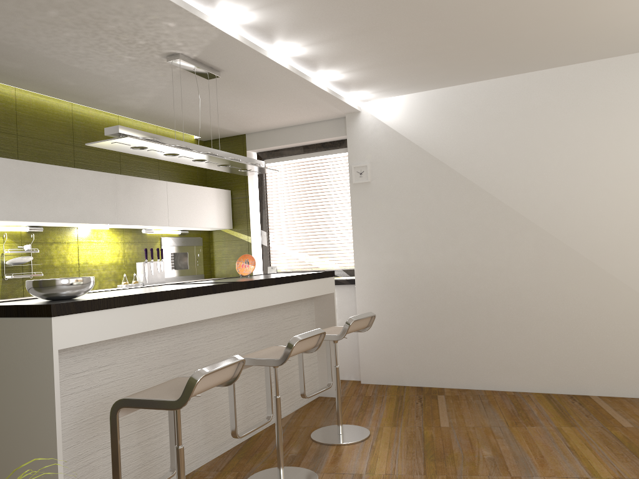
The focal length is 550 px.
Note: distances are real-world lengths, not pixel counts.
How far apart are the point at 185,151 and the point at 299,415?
229 centimetres

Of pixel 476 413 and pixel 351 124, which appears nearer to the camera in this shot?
pixel 476 413

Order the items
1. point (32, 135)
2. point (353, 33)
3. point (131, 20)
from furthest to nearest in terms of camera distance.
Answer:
point (32, 135)
point (353, 33)
point (131, 20)

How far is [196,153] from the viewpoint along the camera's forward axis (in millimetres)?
3609

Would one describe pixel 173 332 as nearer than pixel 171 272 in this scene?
Yes

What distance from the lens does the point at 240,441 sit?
152 inches

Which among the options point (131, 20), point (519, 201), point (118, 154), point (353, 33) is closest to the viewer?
point (131, 20)

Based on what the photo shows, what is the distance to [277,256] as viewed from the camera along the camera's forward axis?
618 cm

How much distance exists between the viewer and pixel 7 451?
2.45m

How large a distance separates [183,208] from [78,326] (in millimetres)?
3074

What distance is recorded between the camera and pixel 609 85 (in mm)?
4505

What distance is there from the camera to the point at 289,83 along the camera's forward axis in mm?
4423

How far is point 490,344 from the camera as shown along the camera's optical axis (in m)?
4.90

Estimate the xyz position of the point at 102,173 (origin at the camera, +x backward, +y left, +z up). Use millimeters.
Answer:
(-4542, 1785, 545)

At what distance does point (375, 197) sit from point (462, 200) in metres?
0.82

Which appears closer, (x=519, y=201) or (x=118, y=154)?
(x=519, y=201)

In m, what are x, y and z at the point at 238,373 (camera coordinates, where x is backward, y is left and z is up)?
(-2.50, 0.37, -0.61)

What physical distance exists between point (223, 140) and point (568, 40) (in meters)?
3.67

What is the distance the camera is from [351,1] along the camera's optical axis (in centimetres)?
324

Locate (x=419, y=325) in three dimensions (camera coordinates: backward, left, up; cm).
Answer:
(-518, -93, -81)

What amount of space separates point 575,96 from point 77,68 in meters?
3.89

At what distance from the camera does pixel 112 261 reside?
501cm

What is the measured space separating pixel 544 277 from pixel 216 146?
374 centimetres
